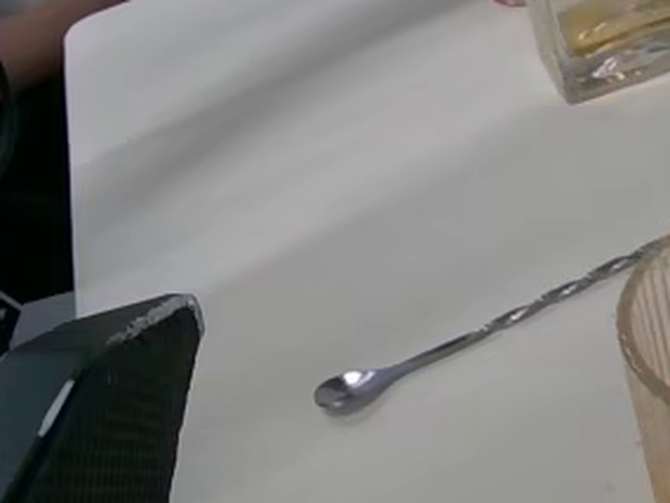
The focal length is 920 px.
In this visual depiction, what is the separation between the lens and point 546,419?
0.978 ft

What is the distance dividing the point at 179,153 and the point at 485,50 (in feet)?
0.560

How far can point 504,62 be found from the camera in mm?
467

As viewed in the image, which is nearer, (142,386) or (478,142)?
(142,386)

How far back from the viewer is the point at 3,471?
64mm

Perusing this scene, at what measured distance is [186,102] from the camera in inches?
21.20

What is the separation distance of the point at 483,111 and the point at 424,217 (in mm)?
77

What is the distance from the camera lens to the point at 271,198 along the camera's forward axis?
44.2 centimetres

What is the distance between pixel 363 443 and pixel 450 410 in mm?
32

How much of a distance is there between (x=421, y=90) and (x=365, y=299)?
0.147m

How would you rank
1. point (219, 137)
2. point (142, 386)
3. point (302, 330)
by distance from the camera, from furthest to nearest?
point (219, 137), point (302, 330), point (142, 386)

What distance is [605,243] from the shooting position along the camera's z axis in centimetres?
34.7

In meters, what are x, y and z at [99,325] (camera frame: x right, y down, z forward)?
(-0.022, 0.007, 0.088)

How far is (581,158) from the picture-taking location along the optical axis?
0.392 meters

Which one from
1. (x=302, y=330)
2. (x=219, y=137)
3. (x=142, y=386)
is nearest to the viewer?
(x=142, y=386)

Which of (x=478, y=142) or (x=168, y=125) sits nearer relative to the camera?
(x=478, y=142)

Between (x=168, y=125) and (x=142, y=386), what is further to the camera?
(x=168, y=125)

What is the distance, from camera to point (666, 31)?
0.404 metres

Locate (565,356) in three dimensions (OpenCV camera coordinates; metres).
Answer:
(0.079, 0.036, 0.314)

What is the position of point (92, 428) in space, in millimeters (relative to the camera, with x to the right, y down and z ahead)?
(-19, 14, 73)

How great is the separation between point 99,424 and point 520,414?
244 mm

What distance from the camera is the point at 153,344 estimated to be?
0.301ft

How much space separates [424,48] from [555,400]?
25.5 cm
